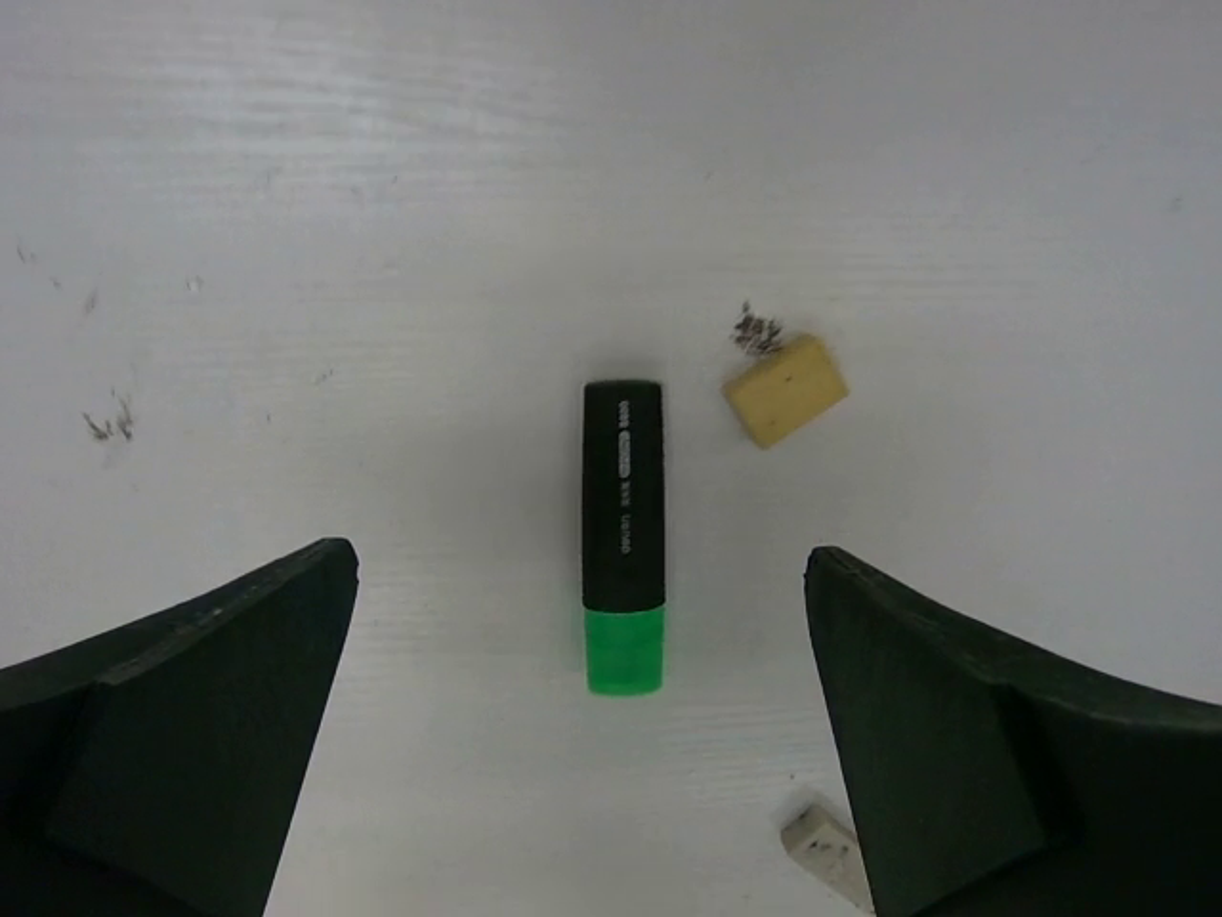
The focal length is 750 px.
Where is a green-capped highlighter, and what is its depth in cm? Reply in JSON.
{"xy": [621, 447], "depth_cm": 22.3}
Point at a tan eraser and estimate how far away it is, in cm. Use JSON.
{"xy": [791, 386], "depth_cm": 22.4}
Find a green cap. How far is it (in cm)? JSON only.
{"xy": [621, 639], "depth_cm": 24.0}
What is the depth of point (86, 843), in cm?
7.4
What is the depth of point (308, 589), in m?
0.127
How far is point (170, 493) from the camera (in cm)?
22.7
